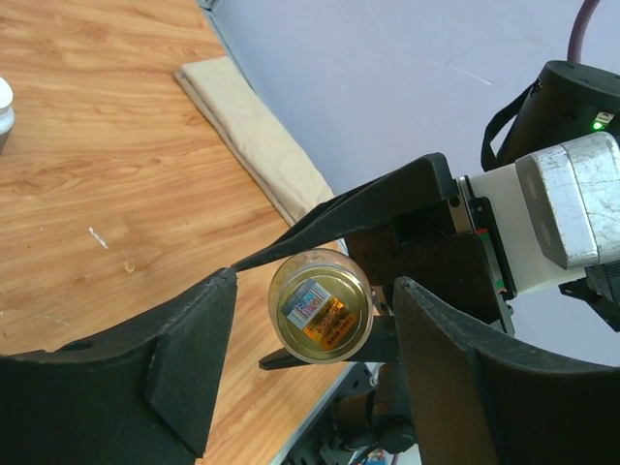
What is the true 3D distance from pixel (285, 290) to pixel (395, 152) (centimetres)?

58.7 centimeters

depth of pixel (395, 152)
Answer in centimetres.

68.6 centimeters

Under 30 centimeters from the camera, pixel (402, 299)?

yes

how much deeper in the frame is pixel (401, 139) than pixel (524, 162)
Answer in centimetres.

54.0 centimeters

